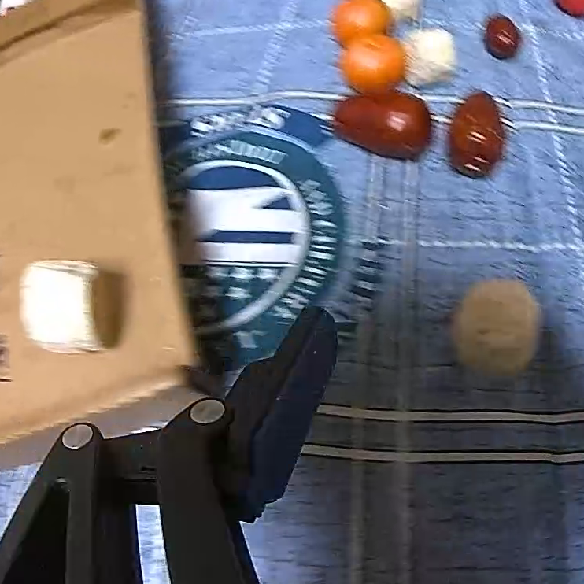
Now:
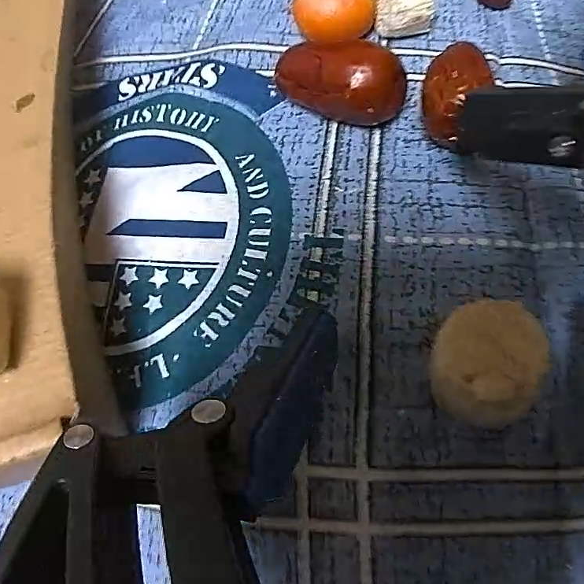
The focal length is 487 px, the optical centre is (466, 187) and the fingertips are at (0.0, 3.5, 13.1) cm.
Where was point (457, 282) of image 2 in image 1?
[474, 274]
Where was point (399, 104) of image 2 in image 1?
[427, 140]
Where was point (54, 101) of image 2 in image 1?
[147, 135]
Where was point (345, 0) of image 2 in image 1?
[383, 58]
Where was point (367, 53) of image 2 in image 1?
[404, 102]
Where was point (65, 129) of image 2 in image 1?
[157, 158]
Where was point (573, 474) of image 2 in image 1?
[563, 418]
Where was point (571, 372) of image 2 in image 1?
[563, 341]
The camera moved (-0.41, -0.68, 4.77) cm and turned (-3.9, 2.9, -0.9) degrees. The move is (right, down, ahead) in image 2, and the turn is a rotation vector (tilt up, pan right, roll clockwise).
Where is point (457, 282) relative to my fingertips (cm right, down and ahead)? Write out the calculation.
In image 1: (474, 274)
Lens distortion: small
With the camera's turn undone = (474, 274) rotated by (3.9, -2.9, 0.9) degrees = (448, 240)
Disparity in y = 240 - 282 = -42 px
Pixels from centre = 240 - 187 = 53 px
Depth = (focal length * move down - pixels from centre * move ahead) / disparity = (487 * (-0.68) - 53 * 4.77) / (-42) = (-331.16 - 252.81) / (-42) = -583.97 / (-42) = 13.9 cm
Right of the camera = (x - centre x) * depth / focal length = (457 - 466) * 13.9 / 487 = -0.3 cm
Down from the camera = (y - centre y) * depth / focal length = (282 - 187) * 13.9 / 487 = 2.7 cm
From the fingertips = (right, down, depth) - fingertips = (-0.3, 2.7, 13.9) - (0.0, 3.5, 13.1) = (-0.3, -0.8, 0.8) cm
Between the fingers? maybe
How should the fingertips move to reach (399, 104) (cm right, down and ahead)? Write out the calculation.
In image 1: (427, 140)
Lens distortion: small
With the camera's turn undone = (427, 140) rotated by (3.9, -2.9, 0.9) degrees = (403, 105)
Disparity in x = 403 - 399 = 4 px, too small to triangulate
Depth ≈ 16.2 cm
Right of the camera = (x - centre x) * depth / focal length = (399 - 466) * 16.2 / 487 = -2.2 cm
Down from the camera = (y - centre y) * depth / focal length = (104 - 187) * 16.2 / 487 = -2.8 cm
From the fingertips = (right, down, depth) - fingertips = (-2.2, -2.8, 16.2) - (0.0, 3.5, 13.1) = (-2.2, -6.3, 3.1) cm
Between the fingers? no
